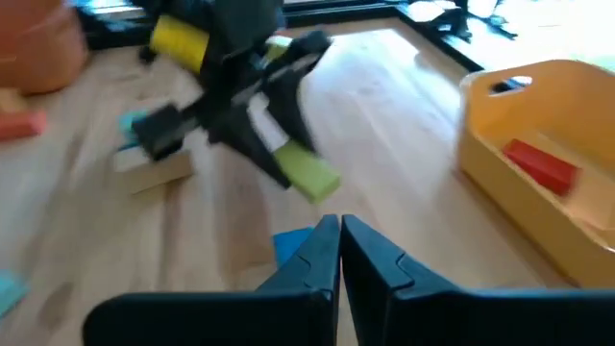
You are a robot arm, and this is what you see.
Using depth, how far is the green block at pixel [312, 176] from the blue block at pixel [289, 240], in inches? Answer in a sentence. The distance separating the green block at pixel [312, 176] and the blue block at pixel [289, 240] is roughly 2.2in.
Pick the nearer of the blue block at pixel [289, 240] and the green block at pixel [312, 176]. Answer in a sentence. The nearer to the camera, of the blue block at pixel [289, 240] and the green block at pixel [312, 176], is the blue block.
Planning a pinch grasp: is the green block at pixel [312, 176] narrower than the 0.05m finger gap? yes
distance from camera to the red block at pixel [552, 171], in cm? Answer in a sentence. From the viewpoint of this photo, the red block at pixel [552, 171] is 27.5cm away.
